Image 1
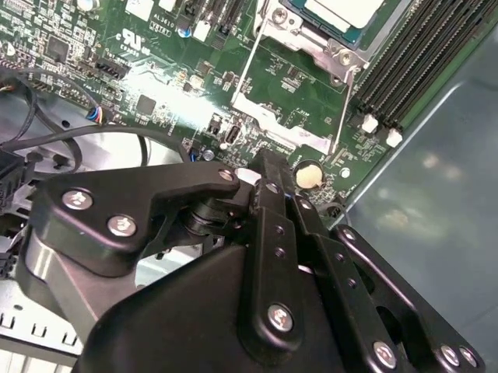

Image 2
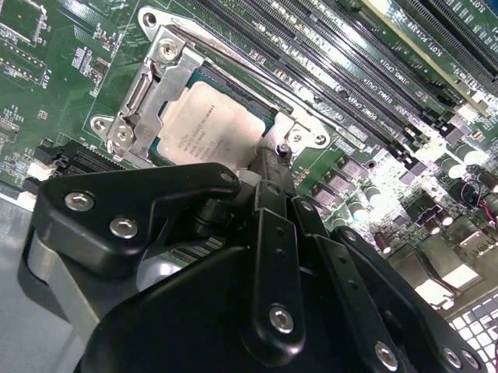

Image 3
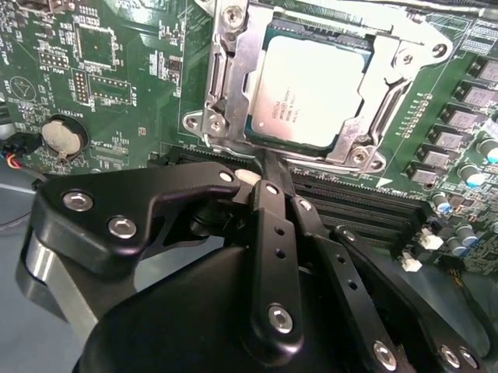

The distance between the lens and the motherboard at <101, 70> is 14.1 centimetres.
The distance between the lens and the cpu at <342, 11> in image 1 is 16.9 centimetres.
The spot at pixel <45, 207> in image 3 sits 6.6 centimetres from the camera.
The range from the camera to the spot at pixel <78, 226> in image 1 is 6.4 centimetres.
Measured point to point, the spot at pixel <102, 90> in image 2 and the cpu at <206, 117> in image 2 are 5.1 centimetres apart.
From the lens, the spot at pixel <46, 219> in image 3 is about 6.5 centimetres away.
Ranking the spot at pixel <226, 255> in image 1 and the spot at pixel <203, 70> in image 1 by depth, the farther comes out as the spot at pixel <203, 70> in image 1.
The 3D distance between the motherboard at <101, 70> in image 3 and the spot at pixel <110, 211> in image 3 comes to 9.8 centimetres.
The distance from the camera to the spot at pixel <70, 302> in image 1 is 6.4 centimetres.
